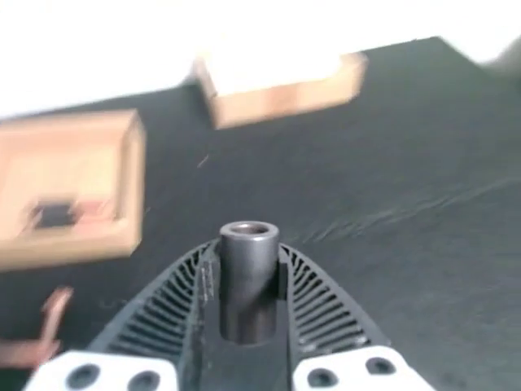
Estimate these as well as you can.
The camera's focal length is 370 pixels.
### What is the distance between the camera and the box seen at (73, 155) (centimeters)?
About 42.4 cm from the camera.

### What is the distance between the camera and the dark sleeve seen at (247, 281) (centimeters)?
About 12.0 cm from the camera.

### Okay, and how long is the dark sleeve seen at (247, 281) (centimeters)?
Estimated 4.1 cm.

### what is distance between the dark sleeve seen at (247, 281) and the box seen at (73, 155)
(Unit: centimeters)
approx 37.4 cm

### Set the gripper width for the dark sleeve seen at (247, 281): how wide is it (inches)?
I'd put it at 0.7 in.

